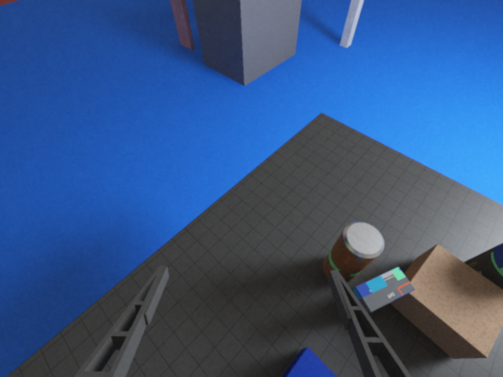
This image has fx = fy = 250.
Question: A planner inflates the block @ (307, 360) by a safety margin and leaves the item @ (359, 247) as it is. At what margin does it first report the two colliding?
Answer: around 4.5in

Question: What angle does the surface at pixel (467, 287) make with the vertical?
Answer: around 90 degrees

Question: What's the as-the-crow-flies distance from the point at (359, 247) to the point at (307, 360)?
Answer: around 6.2in

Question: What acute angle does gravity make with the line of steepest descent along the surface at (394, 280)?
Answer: around 90 degrees

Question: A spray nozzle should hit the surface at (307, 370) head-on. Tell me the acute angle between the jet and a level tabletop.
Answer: around 90 degrees

